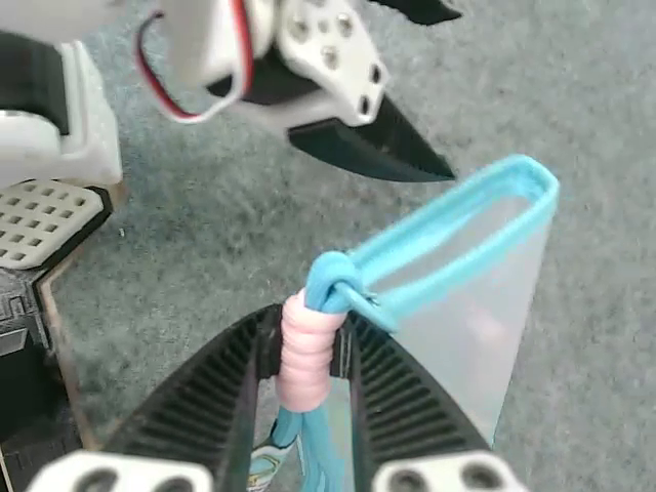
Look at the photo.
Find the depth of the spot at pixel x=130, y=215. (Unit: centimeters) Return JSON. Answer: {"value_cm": 28}
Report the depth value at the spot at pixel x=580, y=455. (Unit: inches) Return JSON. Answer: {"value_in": 13}
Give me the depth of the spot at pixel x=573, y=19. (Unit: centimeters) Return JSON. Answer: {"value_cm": 37}
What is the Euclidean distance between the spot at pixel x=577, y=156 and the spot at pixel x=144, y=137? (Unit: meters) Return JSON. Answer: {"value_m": 0.31}
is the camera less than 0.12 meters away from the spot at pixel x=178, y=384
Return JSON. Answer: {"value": true}
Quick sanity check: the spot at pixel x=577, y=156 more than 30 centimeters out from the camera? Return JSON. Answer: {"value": true}
